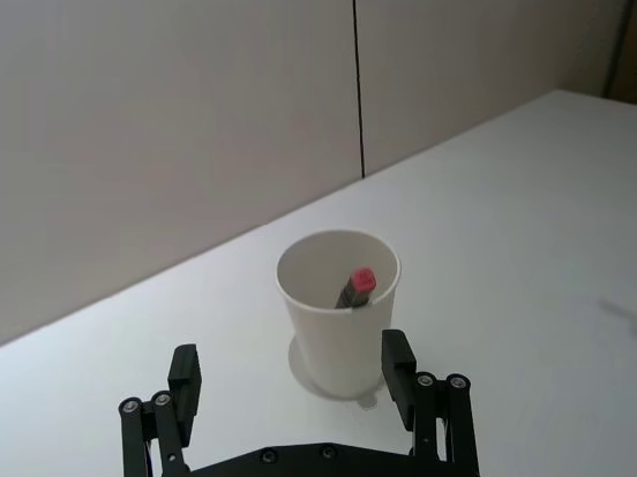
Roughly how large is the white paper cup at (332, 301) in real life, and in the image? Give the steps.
Physical span ~ 12.6 cm
Opposite edges: (316, 385), (346, 231)
Apparent span = sqrt((346 - 316)**2 + (385 - 231)**2) = 157 px
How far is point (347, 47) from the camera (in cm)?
52.8
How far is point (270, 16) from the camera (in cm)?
46.6
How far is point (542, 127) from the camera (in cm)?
73.2
